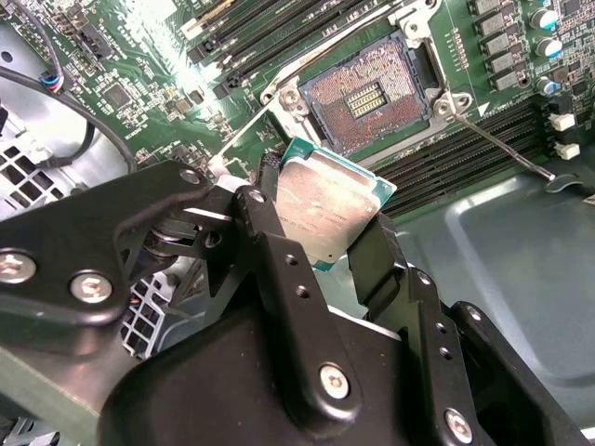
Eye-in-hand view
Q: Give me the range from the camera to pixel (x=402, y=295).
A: Roughly 11.7 centimetres.
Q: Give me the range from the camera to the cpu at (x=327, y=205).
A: Roughly 14.7 centimetres.
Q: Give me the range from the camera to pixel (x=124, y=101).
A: Roughly 21.0 centimetres.
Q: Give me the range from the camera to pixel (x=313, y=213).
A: Roughly 14.9 centimetres.
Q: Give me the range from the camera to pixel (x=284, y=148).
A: Roughly 22.5 centimetres.
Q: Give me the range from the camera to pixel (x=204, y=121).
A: Roughly 21.6 centimetres.
